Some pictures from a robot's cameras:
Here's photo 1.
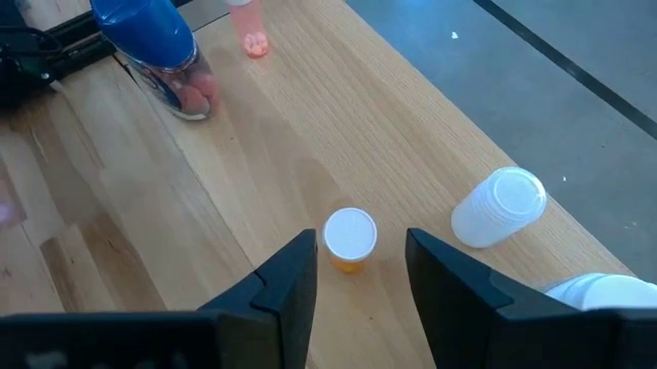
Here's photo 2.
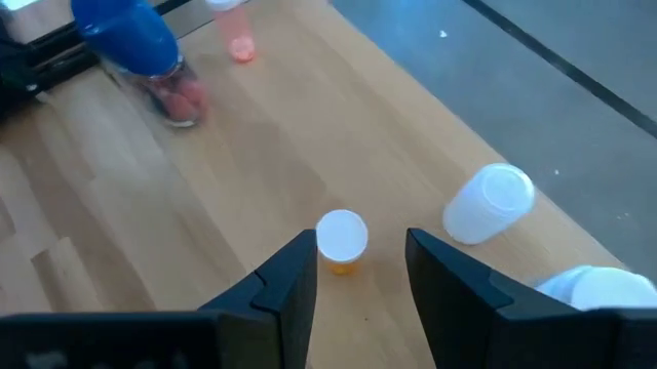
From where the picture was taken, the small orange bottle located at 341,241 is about 164 mm away.
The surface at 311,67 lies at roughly 280 mm from the camera.
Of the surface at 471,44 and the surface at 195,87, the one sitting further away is the surface at 471,44.
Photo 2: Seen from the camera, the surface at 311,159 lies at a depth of 248 mm.
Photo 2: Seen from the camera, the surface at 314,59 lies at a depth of 283 mm.
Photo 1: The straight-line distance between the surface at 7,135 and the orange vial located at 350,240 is 514 mm.
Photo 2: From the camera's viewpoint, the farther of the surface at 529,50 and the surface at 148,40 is the surface at 529,50.
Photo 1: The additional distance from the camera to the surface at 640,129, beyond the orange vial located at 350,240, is 1243 mm.
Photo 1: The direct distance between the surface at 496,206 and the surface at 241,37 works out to 230 mm.
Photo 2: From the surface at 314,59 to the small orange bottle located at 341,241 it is 181 mm.
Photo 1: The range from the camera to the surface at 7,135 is 427 mm.
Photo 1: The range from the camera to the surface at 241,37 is 272 mm.
